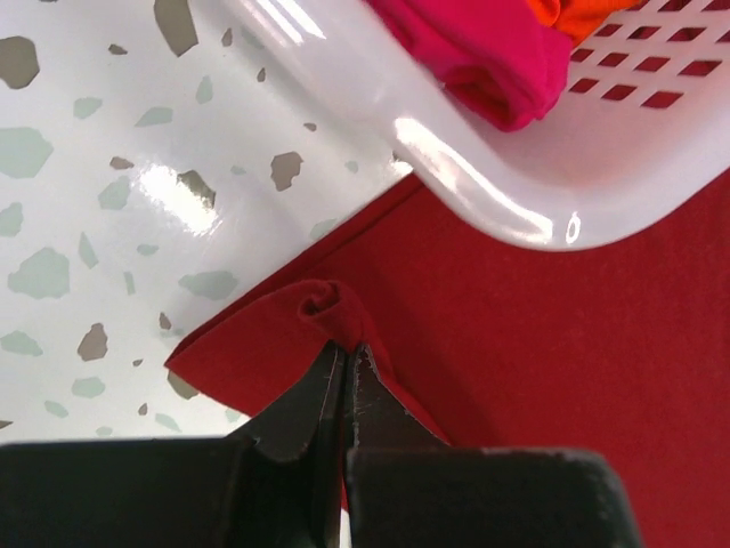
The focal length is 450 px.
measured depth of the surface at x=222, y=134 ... 7.0 inches
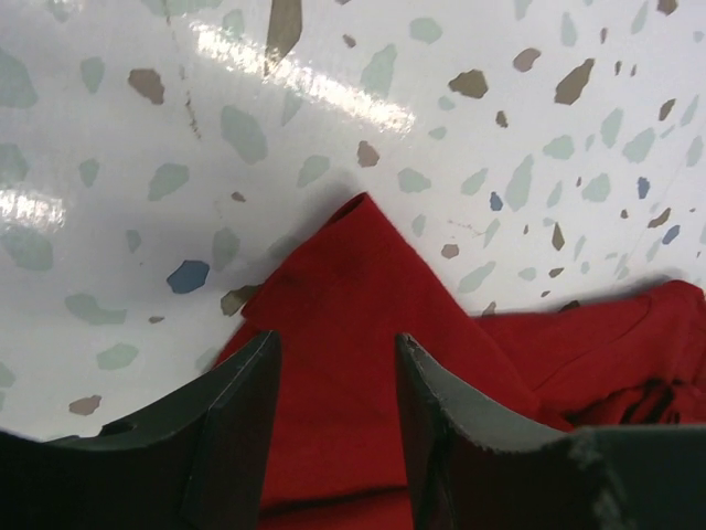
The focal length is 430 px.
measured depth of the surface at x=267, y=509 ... 8.7 inches
